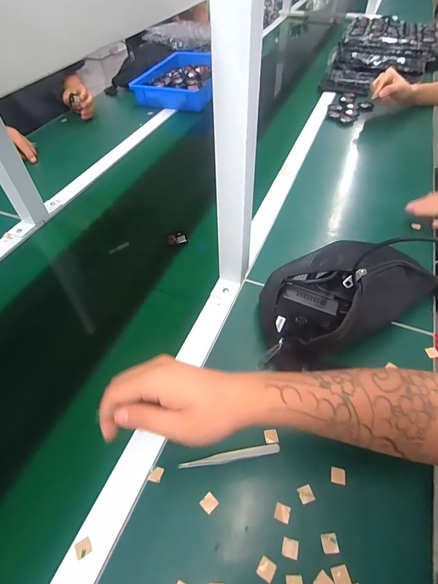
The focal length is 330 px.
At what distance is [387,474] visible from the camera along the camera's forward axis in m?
0.372

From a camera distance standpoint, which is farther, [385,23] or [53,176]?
[385,23]

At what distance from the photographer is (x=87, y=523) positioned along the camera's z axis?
35.0 centimetres

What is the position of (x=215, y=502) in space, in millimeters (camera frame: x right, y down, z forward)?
(-4, 229, 358)

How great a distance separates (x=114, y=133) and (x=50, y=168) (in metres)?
0.249

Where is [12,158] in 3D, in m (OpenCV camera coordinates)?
(-0.367, -0.237, 0.585)

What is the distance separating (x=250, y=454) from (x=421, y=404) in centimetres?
19.2

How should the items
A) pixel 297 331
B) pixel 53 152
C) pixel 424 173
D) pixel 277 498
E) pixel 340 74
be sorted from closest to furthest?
pixel 277 498 < pixel 297 331 < pixel 424 173 < pixel 53 152 < pixel 340 74

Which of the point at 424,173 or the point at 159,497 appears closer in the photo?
the point at 159,497

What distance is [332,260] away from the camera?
0.513 metres

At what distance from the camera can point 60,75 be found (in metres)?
1.130

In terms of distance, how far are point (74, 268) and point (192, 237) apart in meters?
0.328

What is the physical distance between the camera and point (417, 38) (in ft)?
3.492

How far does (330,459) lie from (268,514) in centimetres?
9.4

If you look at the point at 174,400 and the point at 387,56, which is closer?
the point at 174,400

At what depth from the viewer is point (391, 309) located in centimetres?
49.1

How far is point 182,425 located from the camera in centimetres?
26.5

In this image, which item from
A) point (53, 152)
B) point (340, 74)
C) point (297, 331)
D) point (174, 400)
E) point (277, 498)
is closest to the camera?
point (174, 400)

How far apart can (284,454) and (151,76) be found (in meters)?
1.229

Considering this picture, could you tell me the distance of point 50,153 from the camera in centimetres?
100.6

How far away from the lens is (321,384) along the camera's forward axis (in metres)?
0.311

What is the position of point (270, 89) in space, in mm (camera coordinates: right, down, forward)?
(321, -1266, 2070)

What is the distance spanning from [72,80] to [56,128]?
25.6 cm
